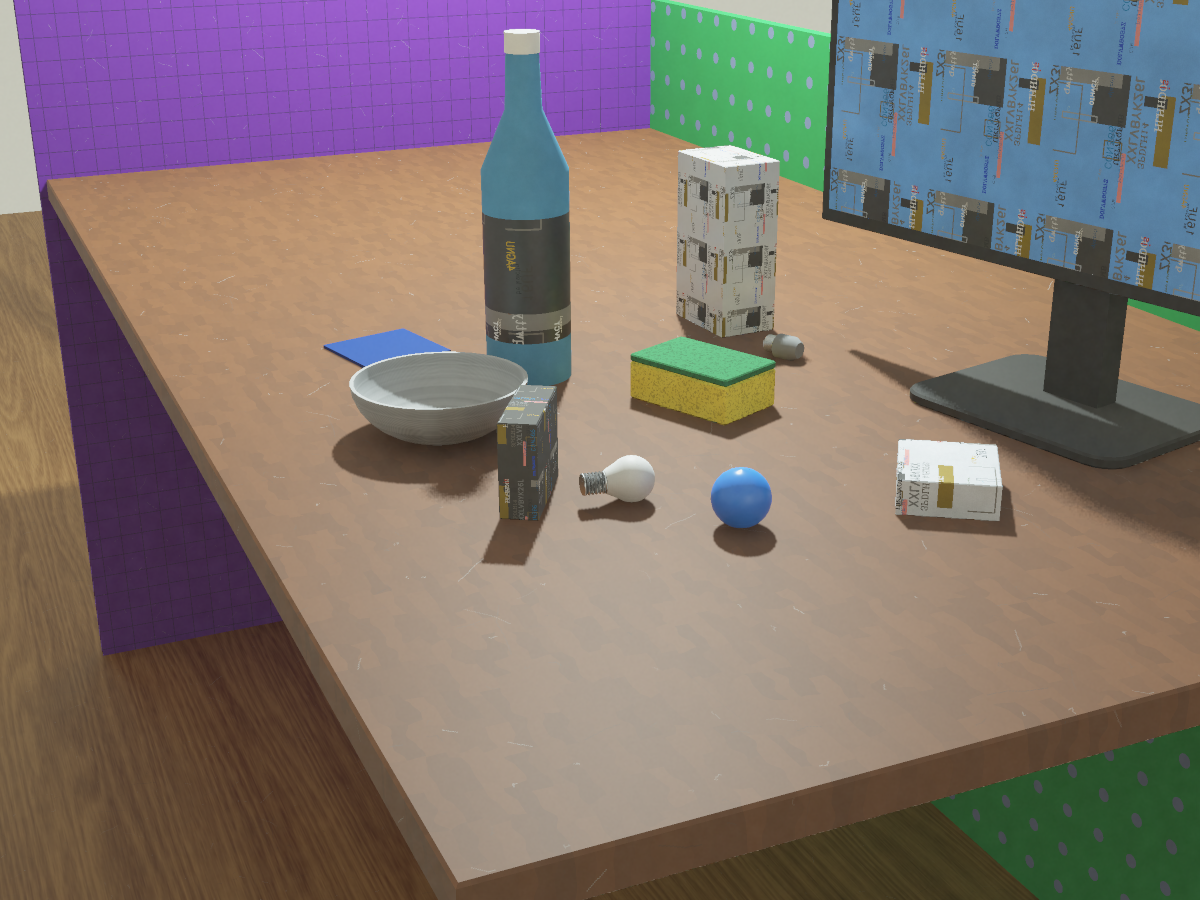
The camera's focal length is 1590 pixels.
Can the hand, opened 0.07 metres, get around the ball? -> Yes
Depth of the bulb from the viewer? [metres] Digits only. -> 1.14
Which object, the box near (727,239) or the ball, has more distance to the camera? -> box
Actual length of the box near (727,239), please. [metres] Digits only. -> 0.18
